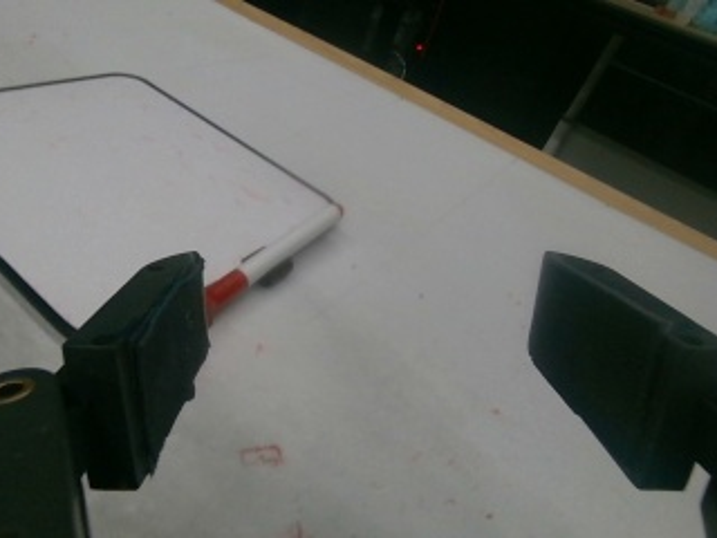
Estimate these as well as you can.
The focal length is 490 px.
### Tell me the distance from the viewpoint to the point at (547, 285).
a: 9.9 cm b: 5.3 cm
a: 9.9 cm

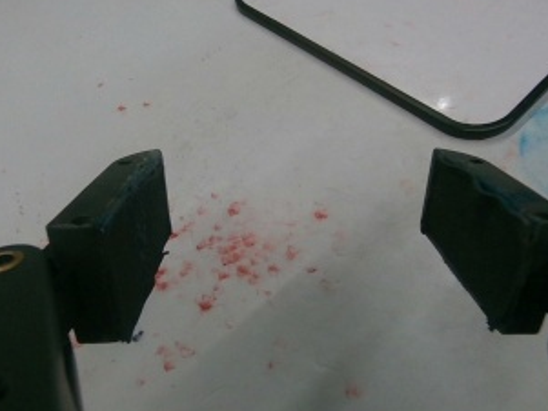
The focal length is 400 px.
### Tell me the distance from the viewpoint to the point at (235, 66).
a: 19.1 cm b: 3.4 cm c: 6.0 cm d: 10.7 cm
a: 19.1 cm

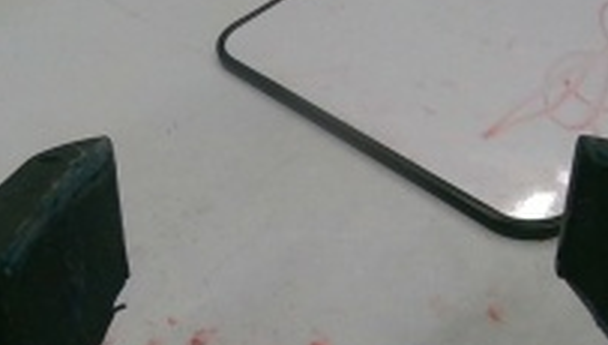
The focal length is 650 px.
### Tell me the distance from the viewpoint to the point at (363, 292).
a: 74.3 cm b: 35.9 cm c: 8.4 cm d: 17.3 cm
d: 17.3 cm

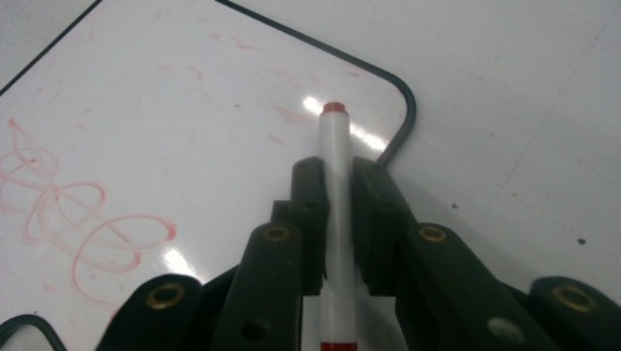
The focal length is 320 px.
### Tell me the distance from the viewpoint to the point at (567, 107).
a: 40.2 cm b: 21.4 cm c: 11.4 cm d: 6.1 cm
c: 11.4 cm

